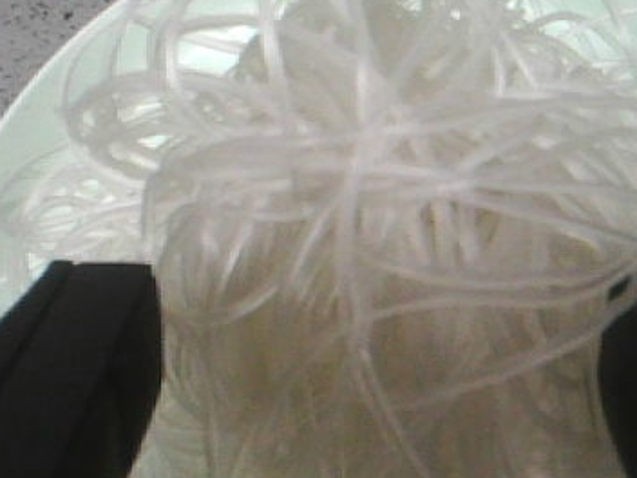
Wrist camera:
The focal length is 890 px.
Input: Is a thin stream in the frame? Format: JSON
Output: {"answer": false}
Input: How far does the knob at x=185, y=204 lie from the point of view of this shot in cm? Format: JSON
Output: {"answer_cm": null}
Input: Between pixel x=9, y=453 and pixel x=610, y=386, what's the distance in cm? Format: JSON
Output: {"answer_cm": 6.7}
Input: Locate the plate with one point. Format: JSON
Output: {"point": [8, 167]}
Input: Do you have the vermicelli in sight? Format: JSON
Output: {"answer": true}
